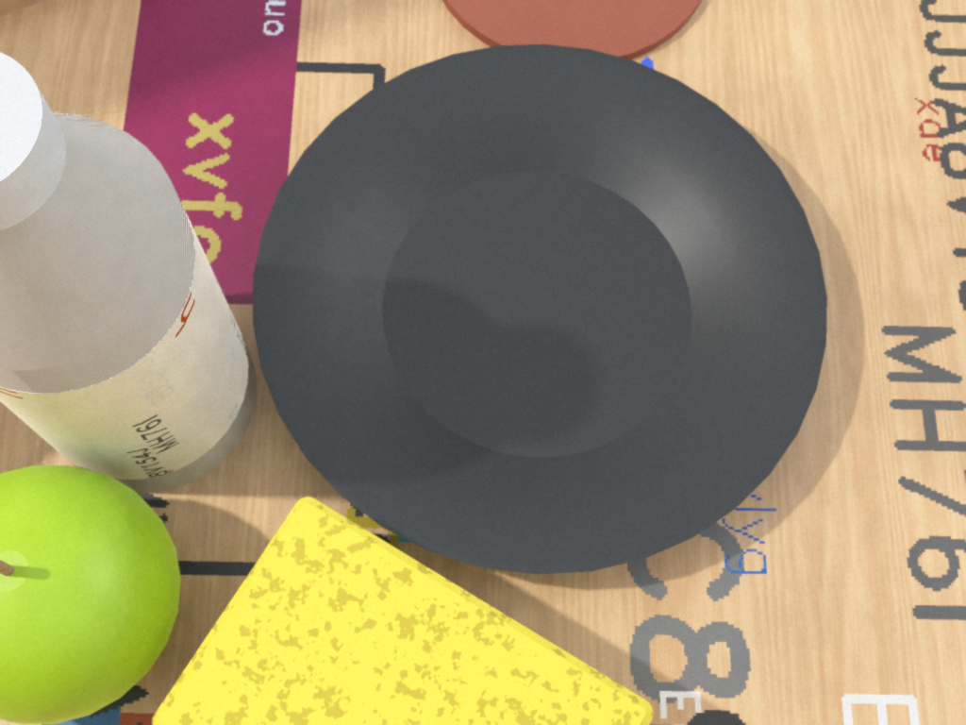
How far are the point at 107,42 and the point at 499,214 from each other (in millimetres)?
138

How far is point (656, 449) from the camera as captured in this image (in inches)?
12.61

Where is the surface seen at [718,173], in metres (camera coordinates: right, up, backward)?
(0.069, 0.055, -0.344)

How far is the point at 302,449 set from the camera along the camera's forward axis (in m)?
0.307

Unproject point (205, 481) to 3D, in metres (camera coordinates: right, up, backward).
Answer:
(-0.076, -0.033, -0.323)

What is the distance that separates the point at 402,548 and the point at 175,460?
64mm

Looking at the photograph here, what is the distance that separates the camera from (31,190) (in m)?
0.202

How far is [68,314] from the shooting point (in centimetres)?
22.3

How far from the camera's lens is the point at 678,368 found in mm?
333

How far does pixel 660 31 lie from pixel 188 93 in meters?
0.149

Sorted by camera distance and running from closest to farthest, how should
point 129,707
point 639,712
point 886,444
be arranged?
point 639,712
point 129,707
point 886,444

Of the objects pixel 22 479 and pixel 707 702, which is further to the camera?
pixel 707 702

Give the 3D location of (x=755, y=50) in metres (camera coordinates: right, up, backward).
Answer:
(0.087, 0.099, -0.376)

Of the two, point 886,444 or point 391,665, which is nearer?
point 391,665

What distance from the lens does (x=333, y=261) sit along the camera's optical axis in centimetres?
33.4

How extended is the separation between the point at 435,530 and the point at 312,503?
37 millimetres

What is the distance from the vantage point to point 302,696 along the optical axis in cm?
26.5

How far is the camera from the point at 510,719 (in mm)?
264

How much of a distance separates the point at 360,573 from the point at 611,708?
6.5 centimetres

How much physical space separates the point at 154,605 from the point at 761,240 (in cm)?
19.1

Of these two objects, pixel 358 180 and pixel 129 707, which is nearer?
pixel 129 707

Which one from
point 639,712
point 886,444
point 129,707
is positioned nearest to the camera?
point 639,712

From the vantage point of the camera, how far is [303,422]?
0.311m
